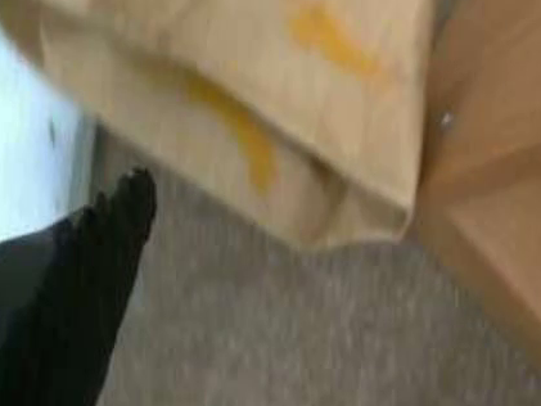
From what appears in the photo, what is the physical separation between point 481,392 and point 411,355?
0.048m

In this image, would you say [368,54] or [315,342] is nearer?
[368,54]

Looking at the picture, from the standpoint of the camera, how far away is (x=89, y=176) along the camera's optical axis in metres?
0.300

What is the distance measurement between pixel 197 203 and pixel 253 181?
31 mm

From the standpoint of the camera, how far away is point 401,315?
0.342m

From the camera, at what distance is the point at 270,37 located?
258mm

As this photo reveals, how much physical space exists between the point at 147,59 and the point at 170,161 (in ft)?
0.117

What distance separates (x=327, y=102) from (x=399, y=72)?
3.6 cm

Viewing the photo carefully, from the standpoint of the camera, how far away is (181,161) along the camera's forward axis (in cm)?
29.7

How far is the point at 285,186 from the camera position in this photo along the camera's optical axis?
12.20 inches

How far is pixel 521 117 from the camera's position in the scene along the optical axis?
228mm

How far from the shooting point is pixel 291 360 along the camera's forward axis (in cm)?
32.2

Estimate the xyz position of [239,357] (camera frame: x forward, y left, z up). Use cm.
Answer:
(31.6, 1.4, -5.7)

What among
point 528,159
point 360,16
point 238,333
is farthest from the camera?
point 238,333

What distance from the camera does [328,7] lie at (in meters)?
0.263

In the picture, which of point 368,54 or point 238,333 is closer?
point 368,54

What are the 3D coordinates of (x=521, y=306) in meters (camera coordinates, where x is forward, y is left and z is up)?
(0.295, -0.124, -0.038)

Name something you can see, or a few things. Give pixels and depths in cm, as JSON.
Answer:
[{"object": "creased brown paper bag", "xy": [226, 8], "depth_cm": 25.3}]
